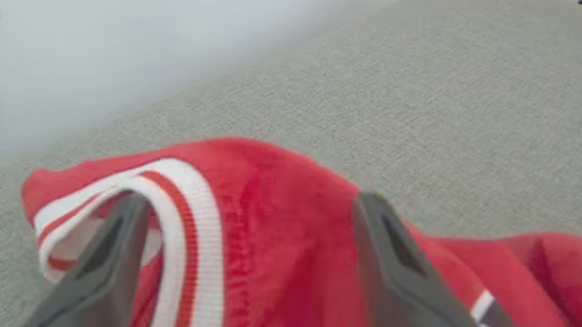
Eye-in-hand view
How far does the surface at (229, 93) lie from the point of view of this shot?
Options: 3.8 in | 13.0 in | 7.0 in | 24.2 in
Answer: 13.0 in
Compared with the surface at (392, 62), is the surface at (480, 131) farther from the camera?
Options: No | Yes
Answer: No
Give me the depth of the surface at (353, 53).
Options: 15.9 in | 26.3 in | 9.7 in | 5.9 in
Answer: 15.9 in
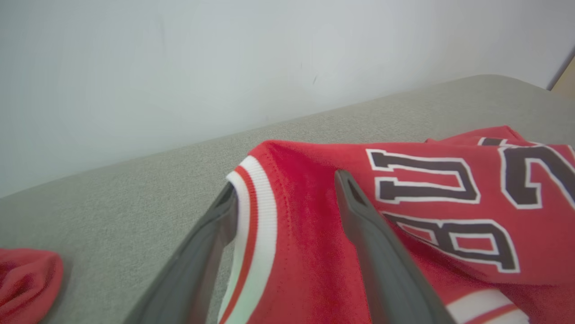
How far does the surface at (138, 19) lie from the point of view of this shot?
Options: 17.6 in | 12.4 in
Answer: 12.4 in
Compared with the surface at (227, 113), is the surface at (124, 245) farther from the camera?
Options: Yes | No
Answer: No
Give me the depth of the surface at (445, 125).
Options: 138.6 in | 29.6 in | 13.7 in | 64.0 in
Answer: 13.7 in
